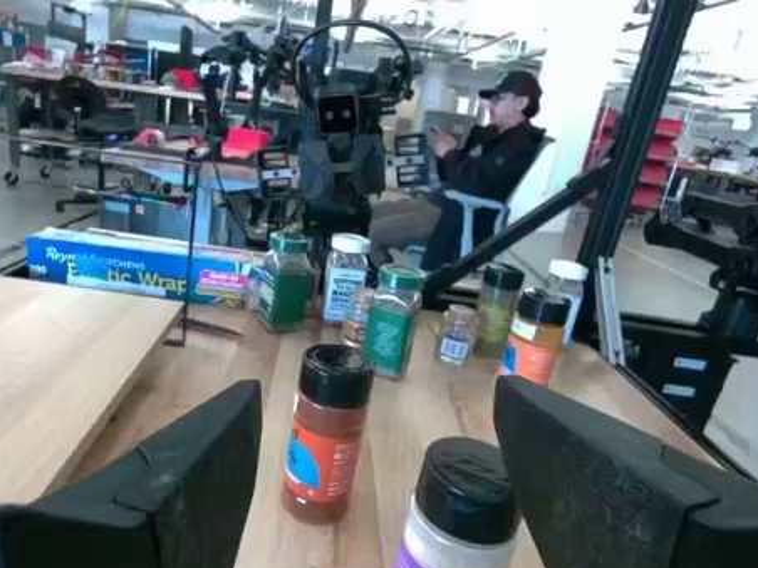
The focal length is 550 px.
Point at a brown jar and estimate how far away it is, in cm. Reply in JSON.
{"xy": [337, 369], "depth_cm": 30.7}
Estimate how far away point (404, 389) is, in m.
0.530
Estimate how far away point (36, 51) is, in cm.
390.9
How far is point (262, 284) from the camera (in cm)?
62.5
